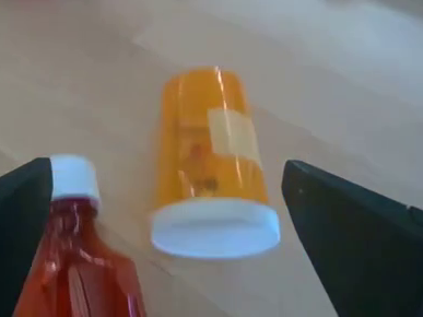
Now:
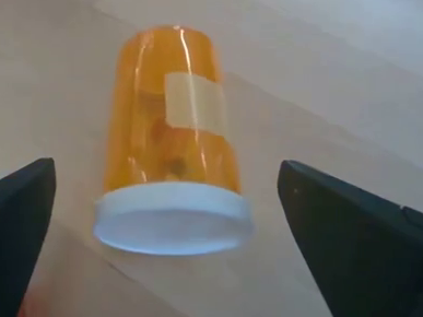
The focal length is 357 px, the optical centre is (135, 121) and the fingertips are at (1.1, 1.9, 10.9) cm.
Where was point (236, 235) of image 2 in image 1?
[267, 241]
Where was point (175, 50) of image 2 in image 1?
[214, 90]
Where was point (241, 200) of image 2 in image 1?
[269, 211]
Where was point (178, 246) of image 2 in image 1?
[220, 251]
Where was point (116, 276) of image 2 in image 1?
[167, 277]
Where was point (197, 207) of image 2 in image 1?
[237, 217]
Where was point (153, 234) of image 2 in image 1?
[200, 240]
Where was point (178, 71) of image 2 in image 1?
[217, 107]
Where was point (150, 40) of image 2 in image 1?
[192, 80]
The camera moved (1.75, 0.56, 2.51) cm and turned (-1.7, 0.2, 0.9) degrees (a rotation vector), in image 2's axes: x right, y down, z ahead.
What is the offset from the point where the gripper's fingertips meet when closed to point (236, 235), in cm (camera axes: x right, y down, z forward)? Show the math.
Match in image 1: (267, 241)
Lens distortion: small
Without the rotation = (267, 241) rotated by (1.7, -0.2, -0.9) degrees = (266, 227)
Disparity in x = 266 - 236 = 30 px
Pixels from centre = 266 - 135 = 131 px
Depth = (focal length × move right - pixels from centre × move ahead) / disparity = (357 × 1.75 - 131 × 2.51) / 30 = (624.75 - 328.81) / 30 = 295.94 / 30 = 9.9 cm
Right of the camera = (x - centre x) × depth / focal length = (236 - 135) × 9.9 / 357 = 2.8 cm
Down from the camera = (y - centre y) × depth / focal length = (235 - 121) × 9.9 / 357 = 3.2 cm
From the fingertips = (right, down, depth) - fingertips = (2.8, 3.2, 9.9) - (1.1, 1.9, 10.9) = (1.7, 1.3, -1.0) cm
Between the fingers? yes
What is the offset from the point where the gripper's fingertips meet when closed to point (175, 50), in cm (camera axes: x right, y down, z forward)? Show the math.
Match in image 1: (214, 90)
Lens distortion: small
Without the rotation = (214, 90) rotated by (1.7, -0.2, -0.9) degrees = (212, 78)
Disparity in x = 212 - 175 = 37 px
Pixels from centre = 212 - 135 = 77 px
Depth = (focal length × move right - pixels from centre × move ahead) / disparity = (357 × 1.75 - 77 × 2.51) / 37 = (624.75 - 193.27) / 37 = 431.48 / 37 = 11.7 cm
Right of the camera = (x - centre x) × depth / focal length = (175 - 135) × 11.7 / 357 = 1.3 cm
Down from the camera = (y - centre y) × depth / focal length = (50 - 121) × 11.7 / 357 = -2.3 cm
From the fingertips = (right, down, depth) - fingertips = (1.3, -2.3, 11.7) - (1.1, 1.9, 10.9) = (0.2, -4.2, 0.8) cm
Between the fingers? no
